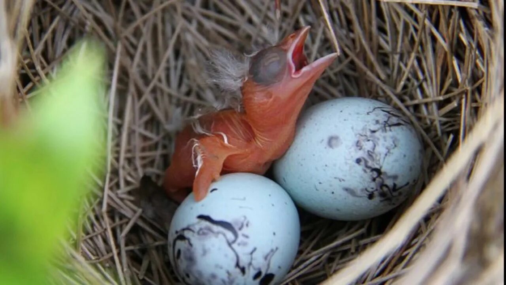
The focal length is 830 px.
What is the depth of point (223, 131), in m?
0.138
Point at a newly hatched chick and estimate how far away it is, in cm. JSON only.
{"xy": [250, 124], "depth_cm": 13.6}
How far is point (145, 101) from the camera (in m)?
0.147
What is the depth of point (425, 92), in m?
0.135
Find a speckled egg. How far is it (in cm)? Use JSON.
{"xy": [350, 159], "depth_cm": 12.5}
